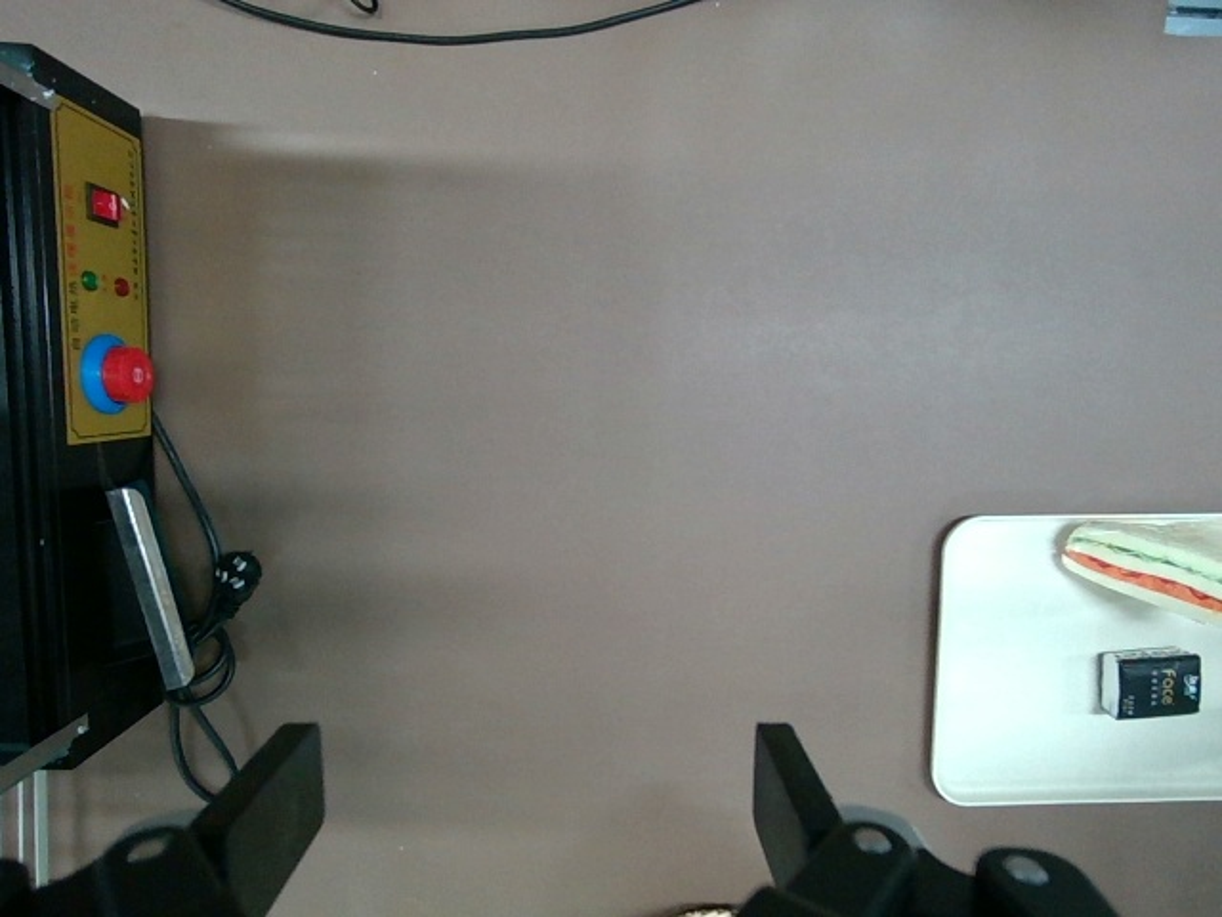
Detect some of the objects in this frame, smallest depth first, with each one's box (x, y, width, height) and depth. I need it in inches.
1. black control box: [0, 44, 162, 724], 18.4 in
2. sandwich: [1062, 520, 160, 105], 21.1 in
3. small black box: [1100, 648, 101, 72], 23.5 in
4. white tray: [932, 516, 290, 290], 25.0 in

